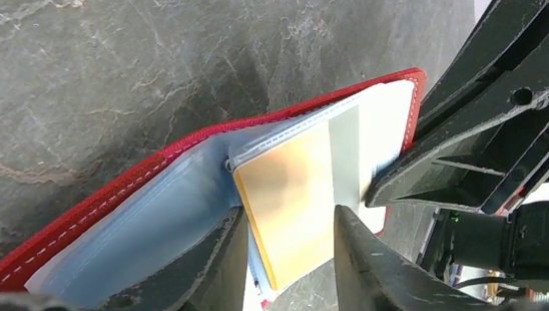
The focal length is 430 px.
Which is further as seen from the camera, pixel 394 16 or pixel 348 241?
pixel 394 16

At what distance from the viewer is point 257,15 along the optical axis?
185mm

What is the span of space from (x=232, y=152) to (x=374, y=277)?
0.07 meters

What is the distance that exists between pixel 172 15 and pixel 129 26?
0.02 m

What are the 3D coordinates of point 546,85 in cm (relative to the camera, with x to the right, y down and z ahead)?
(11.5, -3.0, 17.7)

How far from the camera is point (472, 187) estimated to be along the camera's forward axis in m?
0.21

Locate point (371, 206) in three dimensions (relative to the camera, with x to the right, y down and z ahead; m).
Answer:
(0.041, 0.022, 0.183)

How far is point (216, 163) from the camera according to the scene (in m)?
0.14

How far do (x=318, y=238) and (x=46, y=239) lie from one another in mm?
103

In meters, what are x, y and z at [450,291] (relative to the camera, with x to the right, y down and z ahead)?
(0.031, 0.024, 0.075)

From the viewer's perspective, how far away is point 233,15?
173mm

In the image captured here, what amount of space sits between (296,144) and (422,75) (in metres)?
0.06

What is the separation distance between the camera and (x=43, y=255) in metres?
0.11

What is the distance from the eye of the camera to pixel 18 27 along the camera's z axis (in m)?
0.11

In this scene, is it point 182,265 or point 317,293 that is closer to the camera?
point 182,265

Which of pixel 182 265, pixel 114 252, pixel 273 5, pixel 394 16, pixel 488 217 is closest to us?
pixel 182 265

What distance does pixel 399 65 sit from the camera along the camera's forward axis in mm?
338

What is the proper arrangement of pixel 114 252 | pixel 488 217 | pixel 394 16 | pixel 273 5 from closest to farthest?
pixel 114 252 → pixel 273 5 → pixel 394 16 → pixel 488 217

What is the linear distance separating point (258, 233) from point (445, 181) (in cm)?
10.4

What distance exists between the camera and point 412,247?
1.329ft

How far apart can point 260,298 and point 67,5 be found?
126 millimetres

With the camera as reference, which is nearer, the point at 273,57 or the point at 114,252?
the point at 114,252

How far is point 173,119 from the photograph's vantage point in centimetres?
15.1
